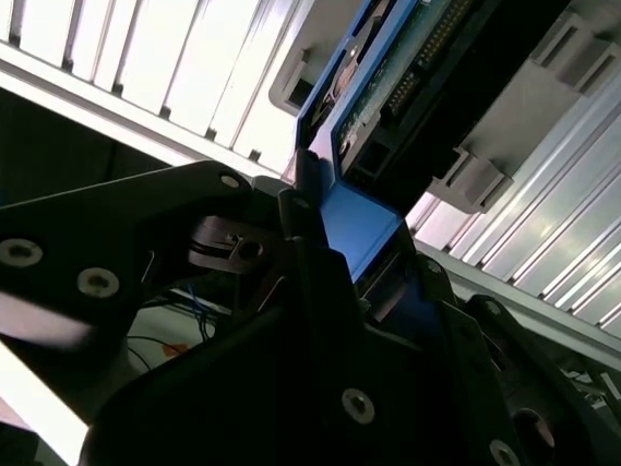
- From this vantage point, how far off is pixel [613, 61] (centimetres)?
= 29.0
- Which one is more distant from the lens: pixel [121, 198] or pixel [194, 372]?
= pixel [121, 198]
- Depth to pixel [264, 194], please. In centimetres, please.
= 12.0
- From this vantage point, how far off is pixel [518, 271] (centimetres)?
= 42.0
